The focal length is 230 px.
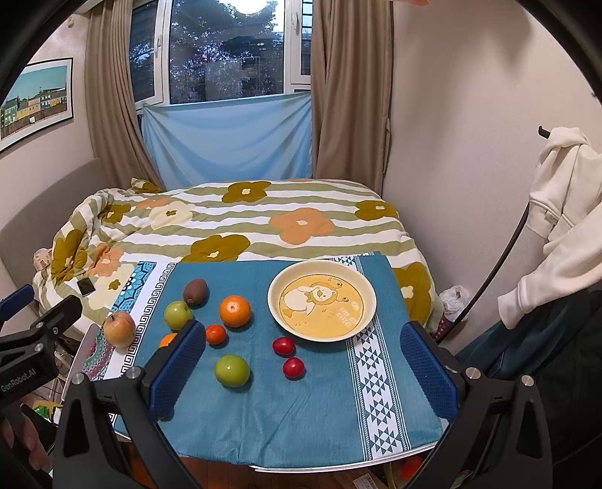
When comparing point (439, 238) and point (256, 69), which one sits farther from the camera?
point (256, 69)

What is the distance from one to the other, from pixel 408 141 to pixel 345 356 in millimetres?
1223

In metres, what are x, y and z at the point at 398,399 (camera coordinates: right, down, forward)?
(0.149, 0.220, 0.286)

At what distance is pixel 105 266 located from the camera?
0.783 metres

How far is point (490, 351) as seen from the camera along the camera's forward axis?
1.032 ft

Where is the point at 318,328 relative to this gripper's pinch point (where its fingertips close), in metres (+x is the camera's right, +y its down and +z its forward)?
(0.029, 0.089, 0.263)

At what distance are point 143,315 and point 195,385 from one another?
0.211m

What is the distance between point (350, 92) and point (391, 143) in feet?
1.391

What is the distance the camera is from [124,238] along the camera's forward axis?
3.082ft

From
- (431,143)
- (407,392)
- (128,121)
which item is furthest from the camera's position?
(128,121)

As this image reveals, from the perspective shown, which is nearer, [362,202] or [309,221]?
[309,221]

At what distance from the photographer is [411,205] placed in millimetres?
1166

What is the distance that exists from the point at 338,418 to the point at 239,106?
170.8 centimetres

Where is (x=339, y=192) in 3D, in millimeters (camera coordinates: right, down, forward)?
(214, -368, 1263)

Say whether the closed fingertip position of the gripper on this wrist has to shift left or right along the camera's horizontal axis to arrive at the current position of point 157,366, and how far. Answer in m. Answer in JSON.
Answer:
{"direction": "left", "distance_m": 0.055}

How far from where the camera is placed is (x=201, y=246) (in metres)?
0.894

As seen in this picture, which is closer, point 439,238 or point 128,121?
point 439,238

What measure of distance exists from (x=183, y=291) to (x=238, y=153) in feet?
4.429

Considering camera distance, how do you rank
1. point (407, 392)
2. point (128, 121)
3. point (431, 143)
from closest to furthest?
1. point (407, 392)
2. point (431, 143)
3. point (128, 121)

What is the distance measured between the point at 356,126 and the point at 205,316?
4.853 ft

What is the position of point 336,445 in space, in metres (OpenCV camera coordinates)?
(0.048, 0.257, 0.237)

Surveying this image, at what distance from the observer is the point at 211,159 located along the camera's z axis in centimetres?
150.3

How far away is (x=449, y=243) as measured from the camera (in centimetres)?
87.1

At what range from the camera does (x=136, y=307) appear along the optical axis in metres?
0.409

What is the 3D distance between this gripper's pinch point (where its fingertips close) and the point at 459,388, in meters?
0.090

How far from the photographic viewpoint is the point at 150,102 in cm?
113.4

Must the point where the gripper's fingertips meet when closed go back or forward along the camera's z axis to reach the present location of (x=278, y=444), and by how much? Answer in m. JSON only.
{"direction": "forward", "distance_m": 0.109}
